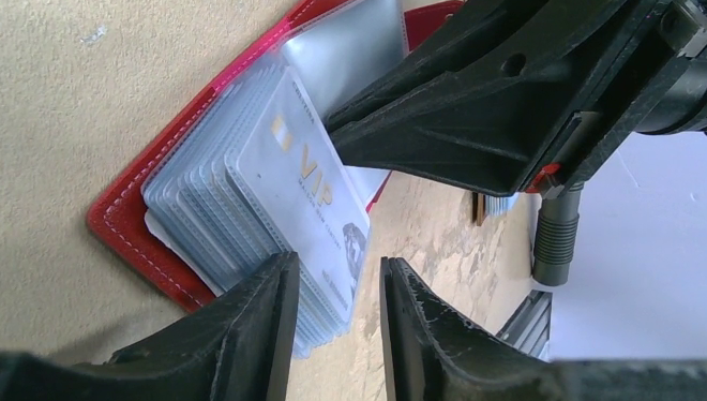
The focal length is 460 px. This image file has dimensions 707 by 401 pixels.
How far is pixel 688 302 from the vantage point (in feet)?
1.937

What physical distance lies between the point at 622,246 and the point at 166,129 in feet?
2.130

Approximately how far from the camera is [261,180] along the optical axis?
140mm

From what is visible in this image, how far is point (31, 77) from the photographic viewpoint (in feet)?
0.363

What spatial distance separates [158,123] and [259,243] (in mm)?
48

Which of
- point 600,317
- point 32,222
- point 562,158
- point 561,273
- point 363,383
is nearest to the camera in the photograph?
point 32,222

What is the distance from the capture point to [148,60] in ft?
0.442

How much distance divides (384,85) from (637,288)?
1.963ft

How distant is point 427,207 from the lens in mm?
308

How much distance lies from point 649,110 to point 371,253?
0.146m

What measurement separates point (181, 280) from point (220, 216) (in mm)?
27

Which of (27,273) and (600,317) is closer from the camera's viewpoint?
(27,273)

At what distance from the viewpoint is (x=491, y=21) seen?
0.543ft

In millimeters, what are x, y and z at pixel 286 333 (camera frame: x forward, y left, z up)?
(134, 19, -38)

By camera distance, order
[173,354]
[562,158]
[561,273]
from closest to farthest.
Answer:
[173,354] < [562,158] < [561,273]

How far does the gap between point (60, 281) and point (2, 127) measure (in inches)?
1.61

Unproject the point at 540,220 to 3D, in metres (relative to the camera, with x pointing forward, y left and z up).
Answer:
(0.548, -0.224, -0.023)

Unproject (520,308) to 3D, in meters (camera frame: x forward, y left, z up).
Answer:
(0.555, -0.201, -0.129)

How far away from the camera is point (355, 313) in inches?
9.67

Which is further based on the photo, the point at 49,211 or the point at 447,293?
the point at 447,293

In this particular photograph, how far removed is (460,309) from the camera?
380 mm

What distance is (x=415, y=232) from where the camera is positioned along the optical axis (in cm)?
29.6

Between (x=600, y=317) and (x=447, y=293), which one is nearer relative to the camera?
(x=447, y=293)
